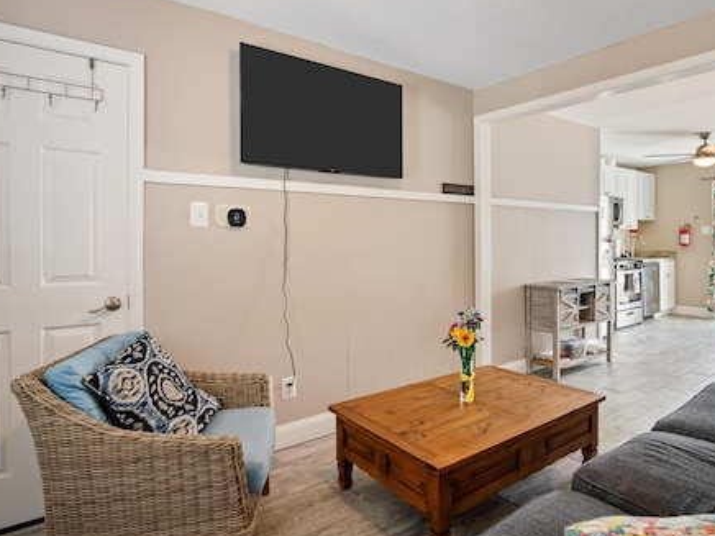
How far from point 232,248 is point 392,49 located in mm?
1620

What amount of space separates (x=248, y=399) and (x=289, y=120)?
1.54 m

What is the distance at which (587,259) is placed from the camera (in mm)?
4777

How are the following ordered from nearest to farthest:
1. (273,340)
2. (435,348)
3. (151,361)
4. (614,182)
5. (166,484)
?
(166,484) < (151,361) < (273,340) < (435,348) < (614,182)

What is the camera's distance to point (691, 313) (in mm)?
6777

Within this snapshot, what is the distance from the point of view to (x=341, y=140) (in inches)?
112

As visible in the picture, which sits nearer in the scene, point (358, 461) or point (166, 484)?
point (166, 484)

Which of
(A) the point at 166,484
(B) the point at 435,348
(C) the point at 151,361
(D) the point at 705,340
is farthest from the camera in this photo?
(D) the point at 705,340

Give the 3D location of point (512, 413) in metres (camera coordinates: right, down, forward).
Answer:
(0.71, 0.66, 2.04)

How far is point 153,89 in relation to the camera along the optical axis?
2.37m

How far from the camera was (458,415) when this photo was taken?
6.76 feet

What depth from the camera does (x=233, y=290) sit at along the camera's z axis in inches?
103

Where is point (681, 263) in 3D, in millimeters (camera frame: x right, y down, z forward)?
(5241, -79, 6926)

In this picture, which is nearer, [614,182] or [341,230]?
[341,230]

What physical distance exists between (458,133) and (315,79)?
52.8 inches

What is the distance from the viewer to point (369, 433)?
6.48 feet

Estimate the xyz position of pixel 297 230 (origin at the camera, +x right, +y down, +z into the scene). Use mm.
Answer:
(-352, -232, 2802)

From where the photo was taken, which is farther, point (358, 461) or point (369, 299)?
point (369, 299)

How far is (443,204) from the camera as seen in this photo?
3493 millimetres

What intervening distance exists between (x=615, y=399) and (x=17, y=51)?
4.13m

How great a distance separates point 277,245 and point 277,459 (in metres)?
1.22

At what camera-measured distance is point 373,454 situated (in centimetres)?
203

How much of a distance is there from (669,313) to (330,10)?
23.6 ft
